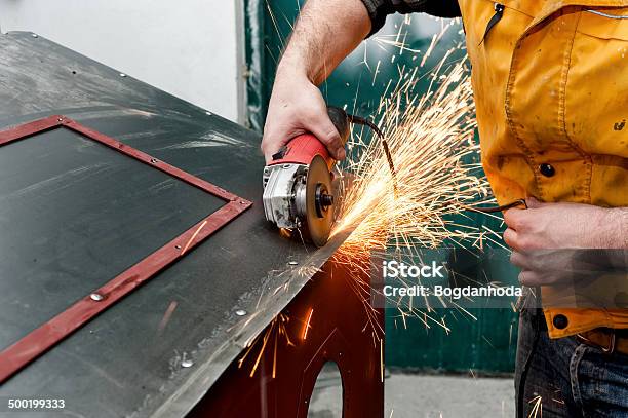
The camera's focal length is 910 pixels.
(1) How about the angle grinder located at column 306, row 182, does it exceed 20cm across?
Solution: no
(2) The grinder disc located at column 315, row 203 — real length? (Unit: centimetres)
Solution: 11.6cm
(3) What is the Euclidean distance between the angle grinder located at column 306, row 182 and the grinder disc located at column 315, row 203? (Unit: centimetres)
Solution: 4.1cm
